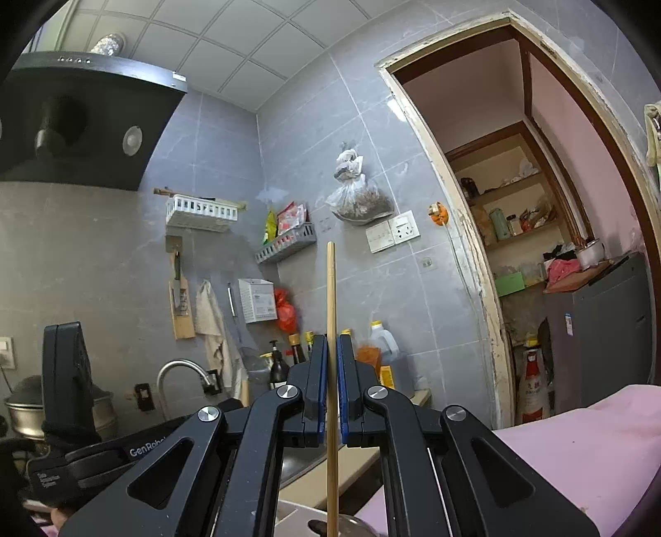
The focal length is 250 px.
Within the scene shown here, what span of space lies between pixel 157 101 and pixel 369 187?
2.140ft

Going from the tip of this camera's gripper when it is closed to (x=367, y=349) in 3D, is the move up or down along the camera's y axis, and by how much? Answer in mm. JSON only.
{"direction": "down", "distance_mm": 180}

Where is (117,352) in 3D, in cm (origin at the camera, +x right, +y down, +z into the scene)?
(-59.4, 21.6, 51.1)

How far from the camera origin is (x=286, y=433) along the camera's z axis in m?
0.07

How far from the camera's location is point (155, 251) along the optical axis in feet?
2.28

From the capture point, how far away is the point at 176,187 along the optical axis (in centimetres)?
80.4

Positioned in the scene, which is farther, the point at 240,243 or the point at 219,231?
the point at 240,243

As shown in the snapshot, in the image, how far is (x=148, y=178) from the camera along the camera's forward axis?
71.5 cm

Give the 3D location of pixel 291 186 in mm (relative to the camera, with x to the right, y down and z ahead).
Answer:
(-159, -393, 1067)

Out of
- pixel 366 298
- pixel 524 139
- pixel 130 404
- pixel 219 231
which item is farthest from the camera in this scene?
pixel 524 139

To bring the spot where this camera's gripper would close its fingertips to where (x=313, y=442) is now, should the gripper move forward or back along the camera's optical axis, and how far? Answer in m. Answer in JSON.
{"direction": "back", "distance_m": 0.063}

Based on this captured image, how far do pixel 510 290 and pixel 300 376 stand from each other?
184.9 centimetres

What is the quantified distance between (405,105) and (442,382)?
3.084 feet

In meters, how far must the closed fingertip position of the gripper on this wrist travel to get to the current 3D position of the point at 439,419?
0.07

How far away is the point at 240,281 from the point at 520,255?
1881mm

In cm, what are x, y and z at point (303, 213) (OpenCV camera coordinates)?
(-9.5, -24.0, 95.9)

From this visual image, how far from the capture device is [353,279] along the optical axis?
2.830 feet

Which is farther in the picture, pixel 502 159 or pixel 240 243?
pixel 502 159

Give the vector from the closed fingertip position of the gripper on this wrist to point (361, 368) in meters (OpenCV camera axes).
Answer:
(0.012, 0.000, -0.034)

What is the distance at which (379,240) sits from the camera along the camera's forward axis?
797 mm

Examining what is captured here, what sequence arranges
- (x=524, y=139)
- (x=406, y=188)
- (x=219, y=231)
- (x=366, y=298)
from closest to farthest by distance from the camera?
(x=406, y=188) → (x=366, y=298) → (x=219, y=231) → (x=524, y=139)

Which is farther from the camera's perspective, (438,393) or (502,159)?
(502,159)

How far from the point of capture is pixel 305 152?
1.02 metres

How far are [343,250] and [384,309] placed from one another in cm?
25.2

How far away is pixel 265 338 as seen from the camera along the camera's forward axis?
0.94 m

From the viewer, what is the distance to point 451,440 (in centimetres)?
5.5

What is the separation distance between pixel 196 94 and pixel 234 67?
0.25m
